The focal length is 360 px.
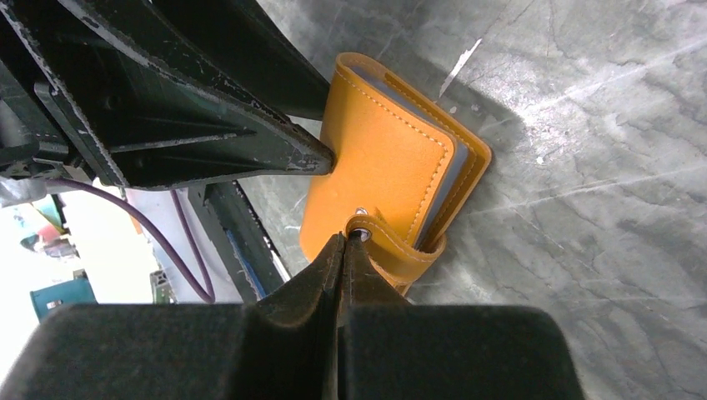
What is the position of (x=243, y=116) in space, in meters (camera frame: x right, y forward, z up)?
(-0.042, 0.131, 0.030)

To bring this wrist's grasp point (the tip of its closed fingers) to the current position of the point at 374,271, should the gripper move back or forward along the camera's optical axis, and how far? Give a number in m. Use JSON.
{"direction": "back", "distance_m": 0.048}

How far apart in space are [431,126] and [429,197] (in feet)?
0.078

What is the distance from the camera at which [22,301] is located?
7.198 feet

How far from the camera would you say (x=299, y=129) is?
0.142 meters

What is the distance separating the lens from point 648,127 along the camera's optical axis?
0.307 feet

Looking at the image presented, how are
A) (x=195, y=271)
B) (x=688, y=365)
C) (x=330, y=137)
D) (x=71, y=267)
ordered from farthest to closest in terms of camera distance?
(x=71, y=267) > (x=195, y=271) > (x=330, y=137) > (x=688, y=365)

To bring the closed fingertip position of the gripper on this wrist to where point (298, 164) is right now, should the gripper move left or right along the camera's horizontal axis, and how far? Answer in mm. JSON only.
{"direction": "left", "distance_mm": 20}

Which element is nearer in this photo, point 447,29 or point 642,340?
point 642,340

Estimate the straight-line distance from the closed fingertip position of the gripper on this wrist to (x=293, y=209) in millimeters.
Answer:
109

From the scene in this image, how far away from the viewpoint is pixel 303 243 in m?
0.203

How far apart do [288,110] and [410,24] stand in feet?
0.222

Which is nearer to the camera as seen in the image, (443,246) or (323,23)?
(443,246)

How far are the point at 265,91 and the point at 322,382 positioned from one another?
5.30 inches

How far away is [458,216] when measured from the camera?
0.147 meters

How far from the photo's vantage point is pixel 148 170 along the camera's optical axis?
144mm

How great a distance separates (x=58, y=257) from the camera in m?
2.444

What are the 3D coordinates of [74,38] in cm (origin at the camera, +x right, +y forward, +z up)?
(-8.1, 10.2, 4.5)

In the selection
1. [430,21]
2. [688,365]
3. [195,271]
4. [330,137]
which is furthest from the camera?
[195,271]

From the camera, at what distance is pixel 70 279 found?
7.590 feet

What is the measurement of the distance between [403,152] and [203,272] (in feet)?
1.291

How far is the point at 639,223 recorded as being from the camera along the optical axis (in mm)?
101

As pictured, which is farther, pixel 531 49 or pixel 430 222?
pixel 430 222

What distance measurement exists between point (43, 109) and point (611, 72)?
17.3 cm

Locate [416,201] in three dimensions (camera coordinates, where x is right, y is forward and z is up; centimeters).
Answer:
(2.0, 12.9, -0.1)

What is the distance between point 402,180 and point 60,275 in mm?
3042

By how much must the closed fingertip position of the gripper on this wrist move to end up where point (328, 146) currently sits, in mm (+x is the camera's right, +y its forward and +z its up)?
(-8, 10, 42)
